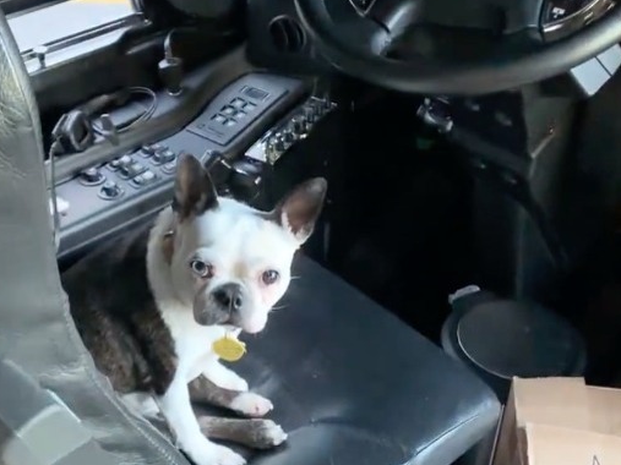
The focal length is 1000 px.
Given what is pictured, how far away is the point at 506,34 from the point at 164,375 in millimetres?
555

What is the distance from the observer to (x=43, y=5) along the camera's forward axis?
144cm

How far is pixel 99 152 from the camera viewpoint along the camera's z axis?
1405mm

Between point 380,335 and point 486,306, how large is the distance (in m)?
0.36

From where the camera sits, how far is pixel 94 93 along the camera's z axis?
154 centimetres

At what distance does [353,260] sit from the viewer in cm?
189

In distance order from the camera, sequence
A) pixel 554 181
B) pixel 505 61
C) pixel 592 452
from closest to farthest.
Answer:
pixel 505 61 < pixel 592 452 < pixel 554 181

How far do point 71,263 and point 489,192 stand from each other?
67 cm

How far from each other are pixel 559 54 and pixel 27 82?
0.66m

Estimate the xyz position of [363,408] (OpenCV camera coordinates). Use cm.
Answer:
(6, 21, 118)

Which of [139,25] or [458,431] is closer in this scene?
[458,431]

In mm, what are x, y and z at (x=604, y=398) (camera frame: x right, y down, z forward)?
(393, 222, 1363)

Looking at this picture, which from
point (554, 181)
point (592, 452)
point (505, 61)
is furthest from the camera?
point (554, 181)

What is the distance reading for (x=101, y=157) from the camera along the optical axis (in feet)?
4.61

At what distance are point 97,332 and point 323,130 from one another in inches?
24.9

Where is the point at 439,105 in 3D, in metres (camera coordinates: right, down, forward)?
(0.19, -0.19, 1.50)

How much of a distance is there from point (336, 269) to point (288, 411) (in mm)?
683

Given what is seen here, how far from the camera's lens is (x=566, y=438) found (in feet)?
4.26

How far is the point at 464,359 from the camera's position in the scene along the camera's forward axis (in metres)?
1.50

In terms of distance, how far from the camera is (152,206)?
4.48 ft

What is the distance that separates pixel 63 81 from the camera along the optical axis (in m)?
1.48

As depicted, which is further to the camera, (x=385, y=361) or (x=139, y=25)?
(x=139, y=25)
